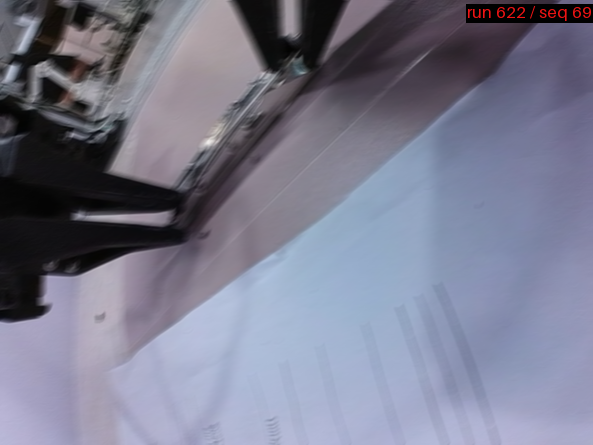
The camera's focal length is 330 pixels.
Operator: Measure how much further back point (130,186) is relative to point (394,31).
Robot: About 4.9 cm.
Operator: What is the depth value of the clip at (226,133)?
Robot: About 12.3 cm.
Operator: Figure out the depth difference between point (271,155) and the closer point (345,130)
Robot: About 2.3 cm.
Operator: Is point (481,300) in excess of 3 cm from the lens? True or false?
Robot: True.
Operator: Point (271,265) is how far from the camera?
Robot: About 9.2 cm.
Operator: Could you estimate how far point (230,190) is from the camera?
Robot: About 12.2 cm.
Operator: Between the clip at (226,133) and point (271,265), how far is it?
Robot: About 6.0 cm.
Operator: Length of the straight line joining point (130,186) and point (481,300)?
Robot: About 13.2 cm.
